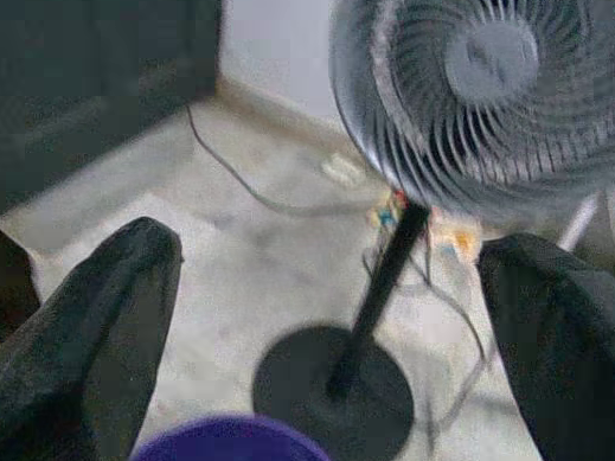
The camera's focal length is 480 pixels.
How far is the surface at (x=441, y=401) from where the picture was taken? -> It's 904 mm away.
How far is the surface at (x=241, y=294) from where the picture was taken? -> It's 996 mm away.
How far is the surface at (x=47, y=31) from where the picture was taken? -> It's 911 mm away.
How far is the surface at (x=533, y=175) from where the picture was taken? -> It's 385 mm away.
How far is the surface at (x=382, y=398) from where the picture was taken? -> It's 869 mm away.
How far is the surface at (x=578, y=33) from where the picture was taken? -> It's 331 mm away.
